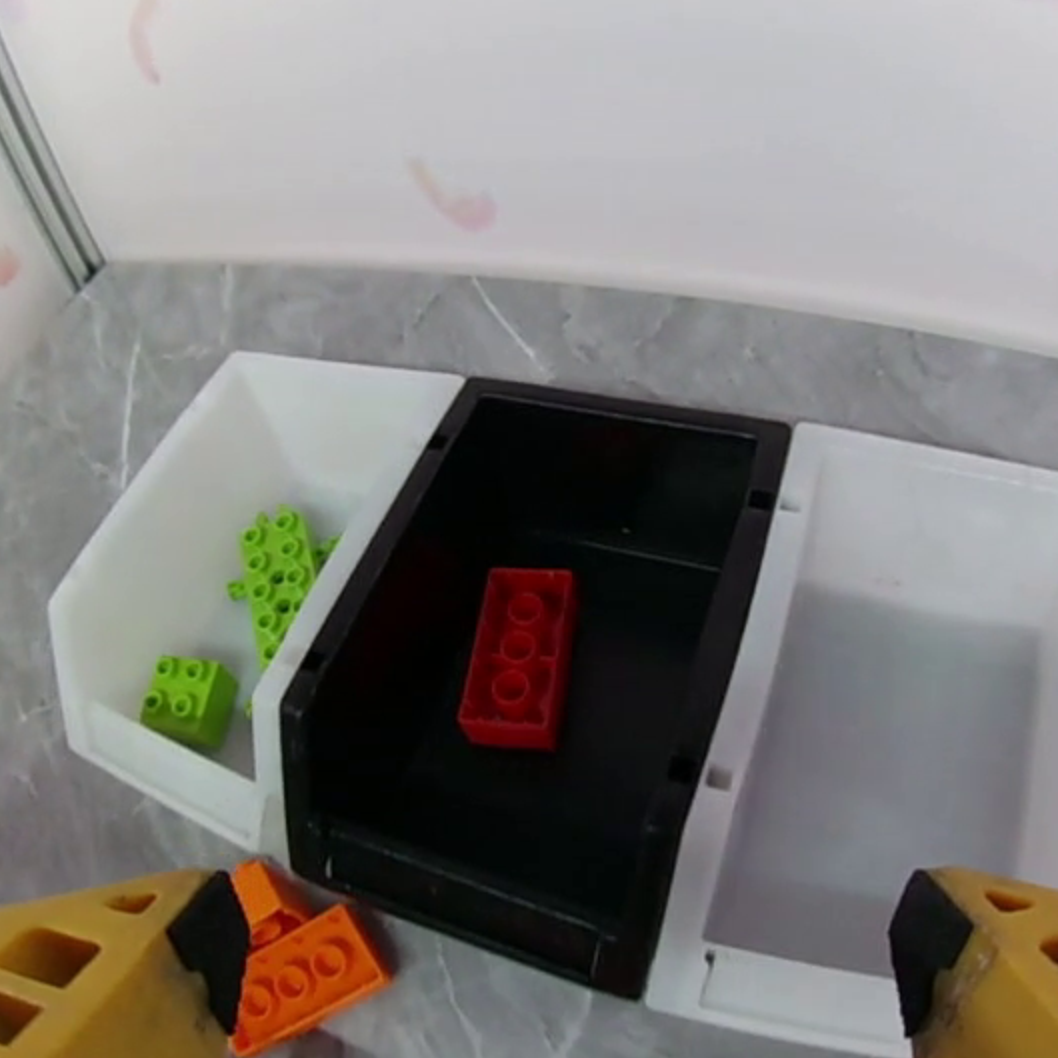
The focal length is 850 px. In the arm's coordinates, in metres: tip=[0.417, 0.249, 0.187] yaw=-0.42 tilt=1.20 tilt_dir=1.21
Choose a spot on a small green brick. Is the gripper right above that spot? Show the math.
Small green brick: pixel (193, 697)
Going straight down, the gripper lands at: (657, 1036)
Offset right in the image ≈ -0.175 m
Offset up in the image ≈ 0.122 m
Image right, in the arm's axes = (cos(yaw), sin(yaw)) = (cos(-0.42), sin(-0.42)) = (0.913, -0.408)
Image up, in the arm's axes = (-sin(yaw), cos(yaw)) = (0.408, 0.913)
Move = offset right · image right + offset up · image up = -0.175 · (0.913, -0.408) + 0.122 · (0.408, 0.913) = (-0.110, 0.183) m
Goal = tip + move = (0.417, 0.249) + (-0.110, 0.183) = (0.307, 0.432) m
Length of the move = √((-0.110)² + 0.183²) = 0.214 m
Lined up (within 0.02 m)? 0.214 ≥ 0.02, so no
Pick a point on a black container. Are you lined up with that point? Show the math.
Black container: pixel (537, 857)
Going straight down, the gripper lands at: (657, 1036)
Offset right in the image ≈ -0.038 m
Offset up in the image ≈ 0.065 m
Image right, in the arm's axes = (cos(yaw), sin(yaw)) = (cos(-0.42), sin(-0.42)) = (0.913, -0.408)
Image up, in the arm's axes = (-sin(yaw), cos(yaw)) = (0.408, 0.913)
Move = offset right · image right + offset up · image up = -0.038 · (0.913, -0.408) + 0.065 · (0.408, 0.913) = (-0.008, 0.075) m
Goal = tip + move = (0.417, 0.249) + (-0.008, 0.075) = (0.409, 0.324) m
Length of the move = √((-0.008)² + 0.075²) = 0.075 m
Lined up (within 0.02 m)? 0.075 ≥ 0.02, so no
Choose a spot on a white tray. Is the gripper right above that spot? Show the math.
White tray: pixel (931, 709)
Going straight down, the gripper lands at: (657, 1036)
Offset right in the image ≈ 0.105 m
Offset up in the image ≈ 0.104 m
Image right, in the arm's axes = (cos(yaw), sin(yaw)) = (cos(-0.42), sin(-0.42)) = (0.913, -0.408)
Image up, in the arm's axes = (-sin(yaw), cos(yaw)) = (0.408, 0.913)
Move = offset right · image right + offset up · image up = 0.105 · (0.913, -0.408) + 0.104 · (0.408, 0.913) = (0.138, 0.052) m
Goal = tip + move = (0.417, 0.249) + (0.138, 0.052) = (0.555, 0.301) m
Length of the move = √(0.138² + 0.052²) = 0.147 m
Lined up (within 0.02 m)? 0.147 ≥ 0.02, so no
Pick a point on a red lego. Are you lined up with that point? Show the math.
Red lego: pixel (515, 687)
Going straight down, the gripper lands at: (657, 1036)
Offset right in the image ≈ -0.043 m
Offset up in the image ≈ 0.120 m
Image right, in the arm's axes = (cos(yaw), sin(yaw)) = (cos(-0.42), sin(-0.42)) = (0.913, -0.408)
Image up, in the arm's axes = (-sin(yaw), cos(yaw)) = (0.408, 0.913)
Move = offset right · image right + offset up · image up = -0.043 · (0.913, -0.408) + 0.120 · (0.408, 0.913) = (0.010, 0.127) m
Goal = tip + move = (0.417, 0.249) + (0.010, 0.127) = (0.427, 0.376) m
Length of the move = √(0.010² + 0.127²) = 0.127 m
Lined up (within 0.02 m)? 0.127 ≥ 0.02, so no
